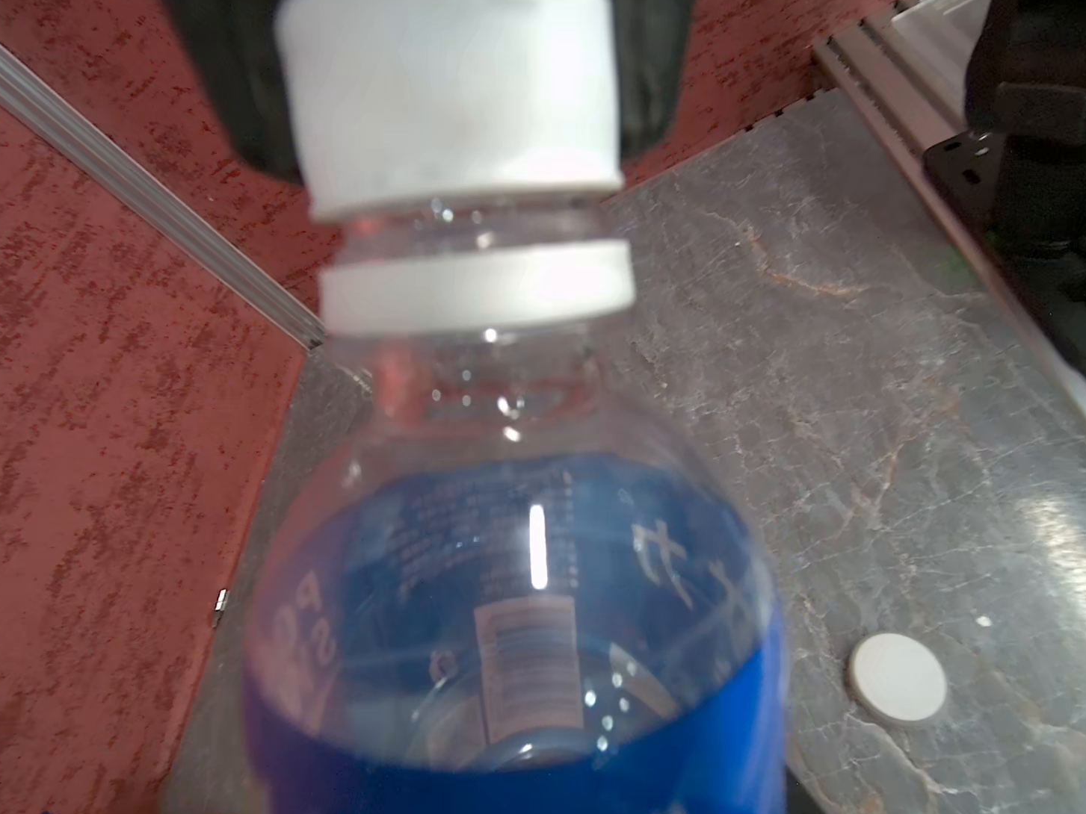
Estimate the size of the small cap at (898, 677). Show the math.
Physical size: about 4.0 cm
Opposite edges: (868, 708), (928, 648)
Apparent size = sqrt((928 - 868)^2 + (708 - 648)^2) = 85 px
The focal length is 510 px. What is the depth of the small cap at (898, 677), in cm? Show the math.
Distance = focal length * physical size / apparent size = 510 * 4.0 / 85 = 24.0 cm
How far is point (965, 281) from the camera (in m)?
0.331
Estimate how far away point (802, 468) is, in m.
0.324
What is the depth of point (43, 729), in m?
0.419
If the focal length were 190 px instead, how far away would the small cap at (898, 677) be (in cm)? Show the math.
Distance = focal length * physical size / apparent size = 190 * 4.0 / 85 = 8.9 cm
